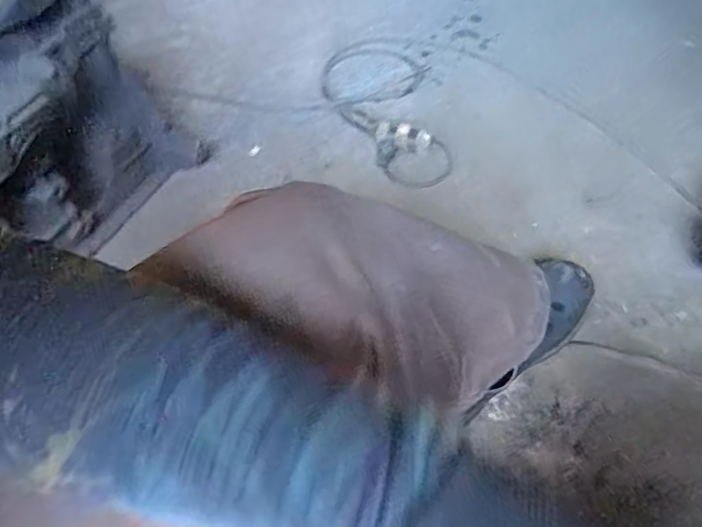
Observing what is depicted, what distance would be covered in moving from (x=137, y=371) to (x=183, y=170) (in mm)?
821

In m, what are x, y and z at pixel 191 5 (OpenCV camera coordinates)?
(-0.320, -0.515, 1.209)

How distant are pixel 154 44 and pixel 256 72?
24.3 cm

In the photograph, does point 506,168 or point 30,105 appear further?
point 506,168

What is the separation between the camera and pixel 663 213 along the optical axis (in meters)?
0.893

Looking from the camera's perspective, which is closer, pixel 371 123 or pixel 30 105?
pixel 30 105

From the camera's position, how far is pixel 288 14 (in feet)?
3.943

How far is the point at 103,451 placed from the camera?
21.2 centimetres

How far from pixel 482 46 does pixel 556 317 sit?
622 mm

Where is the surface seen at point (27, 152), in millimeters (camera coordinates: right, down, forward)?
(-405, -139, 757)

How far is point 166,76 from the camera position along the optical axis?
1.155 metres

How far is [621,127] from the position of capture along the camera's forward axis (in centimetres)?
100.1

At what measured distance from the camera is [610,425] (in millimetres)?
717

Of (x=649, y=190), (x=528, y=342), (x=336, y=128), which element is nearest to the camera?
(x=528, y=342)

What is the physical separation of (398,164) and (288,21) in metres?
0.441

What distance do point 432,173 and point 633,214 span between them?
303 mm

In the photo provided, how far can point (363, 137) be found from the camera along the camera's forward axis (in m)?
1.020

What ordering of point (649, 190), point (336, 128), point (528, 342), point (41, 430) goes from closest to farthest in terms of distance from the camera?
point (41, 430)
point (528, 342)
point (649, 190)
point (336, 128)

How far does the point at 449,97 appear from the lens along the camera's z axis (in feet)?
3.461

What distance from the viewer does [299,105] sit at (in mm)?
1077

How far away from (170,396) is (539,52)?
1.073 meters

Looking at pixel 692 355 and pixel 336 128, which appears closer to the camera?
pixel 692 355

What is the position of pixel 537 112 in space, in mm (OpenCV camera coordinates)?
(314, -255, 1019)
